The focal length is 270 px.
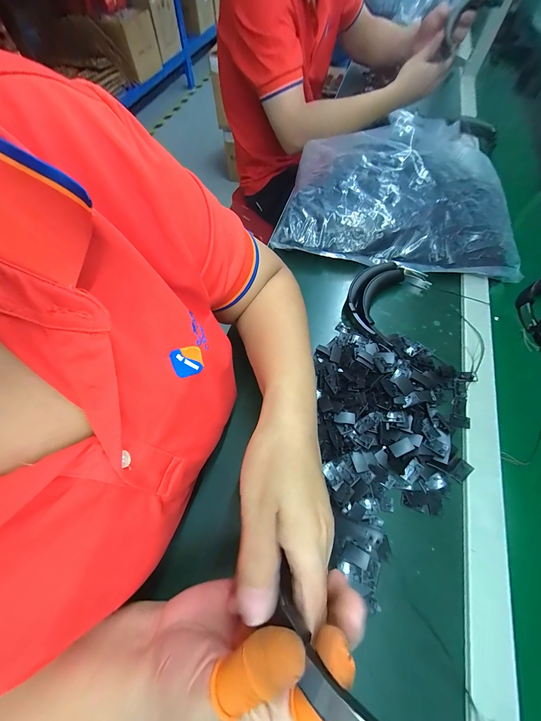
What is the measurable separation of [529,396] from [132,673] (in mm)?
582

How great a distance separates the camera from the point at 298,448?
6.88 inches

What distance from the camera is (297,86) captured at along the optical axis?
1.955 feet

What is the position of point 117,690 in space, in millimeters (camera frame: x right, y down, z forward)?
(-92, 200, 162)

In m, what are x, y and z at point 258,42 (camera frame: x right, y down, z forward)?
(-0.025, -0.667, 0.560)

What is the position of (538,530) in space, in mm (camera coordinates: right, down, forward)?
(477, 303, 476)

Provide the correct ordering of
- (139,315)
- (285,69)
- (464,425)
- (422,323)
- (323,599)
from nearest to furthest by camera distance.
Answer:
1. (323,599)
2. (139,315)
3. (464,425)
4. (422,323)
5. (285,69)

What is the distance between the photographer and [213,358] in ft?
0.761

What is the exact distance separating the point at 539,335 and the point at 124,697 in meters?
0.596

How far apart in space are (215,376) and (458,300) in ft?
1.377

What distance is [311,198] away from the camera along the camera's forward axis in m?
0.460

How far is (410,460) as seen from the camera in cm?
32.0

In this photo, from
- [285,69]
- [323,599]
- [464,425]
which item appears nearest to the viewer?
[323,599]

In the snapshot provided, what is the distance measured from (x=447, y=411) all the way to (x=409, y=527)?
6.15 inches

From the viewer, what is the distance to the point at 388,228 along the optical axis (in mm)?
437

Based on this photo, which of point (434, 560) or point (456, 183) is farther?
point (456, 183)

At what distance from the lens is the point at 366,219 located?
443 millimetres

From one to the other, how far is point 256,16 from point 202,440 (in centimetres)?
82.5

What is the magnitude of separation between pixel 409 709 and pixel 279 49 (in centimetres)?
100.4

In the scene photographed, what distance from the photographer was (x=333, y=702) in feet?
0.388

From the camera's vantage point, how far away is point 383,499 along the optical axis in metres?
0.309

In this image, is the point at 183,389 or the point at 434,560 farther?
the point at 434,560

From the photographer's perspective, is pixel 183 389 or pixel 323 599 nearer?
pixel 323 599
